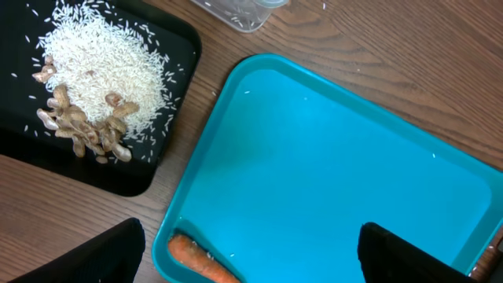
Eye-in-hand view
<question>distance from fingertips to the black tray at (119, 168)?</question>
<answer>9.9 inches</answer>
<question>distance from camera to the nut scraps at (87, 130)?</question>
<answer>10.9 inches</answer>
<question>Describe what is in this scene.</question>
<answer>A blue tray sits on a brown wood-grain surface with a long orange-brown item in its lower corner. At the upper left is a black tray holding white rice-like grains and some shiny brown pieces, and part of a clear plastic container shows at the top. Two dark gripper fingers reach in from the bottom.</answer>
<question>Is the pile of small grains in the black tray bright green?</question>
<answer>No, the small grains in the black tray are white.</answer>
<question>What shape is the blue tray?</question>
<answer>It is a rectangle with rounded corners.</answer>
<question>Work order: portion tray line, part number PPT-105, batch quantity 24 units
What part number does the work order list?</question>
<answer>PPT-105</answer>
